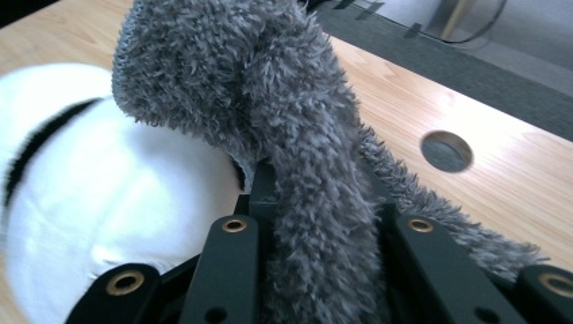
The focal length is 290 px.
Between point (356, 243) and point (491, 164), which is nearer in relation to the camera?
point (356, 243)

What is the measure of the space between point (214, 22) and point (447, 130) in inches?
11.07

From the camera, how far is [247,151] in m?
0.105

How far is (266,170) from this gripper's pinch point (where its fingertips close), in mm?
25

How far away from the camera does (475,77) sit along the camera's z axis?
1.231m

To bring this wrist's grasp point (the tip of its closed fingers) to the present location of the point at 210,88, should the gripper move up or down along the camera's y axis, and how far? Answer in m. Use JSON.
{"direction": "up", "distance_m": 0.031}

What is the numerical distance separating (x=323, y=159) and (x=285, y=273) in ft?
0.099

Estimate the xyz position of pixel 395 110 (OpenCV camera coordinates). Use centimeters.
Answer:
(11.7, -5.5, 31.4)

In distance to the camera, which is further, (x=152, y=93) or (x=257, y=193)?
(x=152, y=93)

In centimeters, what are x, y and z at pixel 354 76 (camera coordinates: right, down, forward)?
(8.0, -9.9, 34.1)

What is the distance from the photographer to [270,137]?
8.6 cm

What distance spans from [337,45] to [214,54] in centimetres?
31.5

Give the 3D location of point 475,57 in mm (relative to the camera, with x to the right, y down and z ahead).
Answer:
(840, -464, 1294)

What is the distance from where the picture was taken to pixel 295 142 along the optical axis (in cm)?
8.1

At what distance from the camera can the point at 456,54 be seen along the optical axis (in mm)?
1304

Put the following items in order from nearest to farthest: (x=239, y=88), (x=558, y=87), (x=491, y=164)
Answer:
(x=239, y=88), (x=491, y=164), (x=558, y=87)

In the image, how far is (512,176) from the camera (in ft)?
0.887

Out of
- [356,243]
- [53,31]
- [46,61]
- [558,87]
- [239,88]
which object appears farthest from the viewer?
[558,87]

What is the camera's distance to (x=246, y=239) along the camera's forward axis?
0.067 meters

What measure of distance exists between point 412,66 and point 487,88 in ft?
1.003

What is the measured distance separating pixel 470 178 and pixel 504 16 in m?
1.546

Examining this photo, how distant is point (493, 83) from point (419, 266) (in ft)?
4.824

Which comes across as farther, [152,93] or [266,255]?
[152,93]

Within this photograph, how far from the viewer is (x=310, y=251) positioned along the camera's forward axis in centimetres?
7.1

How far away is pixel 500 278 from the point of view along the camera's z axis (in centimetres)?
6.5

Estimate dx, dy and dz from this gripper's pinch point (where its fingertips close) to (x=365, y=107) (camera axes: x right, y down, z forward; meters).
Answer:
(0.077, -0.065, 0.203)

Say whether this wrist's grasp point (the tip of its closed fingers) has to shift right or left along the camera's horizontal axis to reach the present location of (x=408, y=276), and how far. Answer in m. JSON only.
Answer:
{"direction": "right", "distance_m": 0.017}
